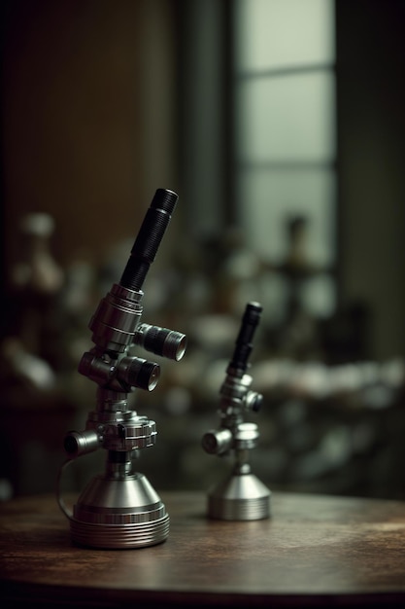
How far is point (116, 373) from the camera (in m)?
1.474
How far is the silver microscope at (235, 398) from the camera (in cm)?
164.6
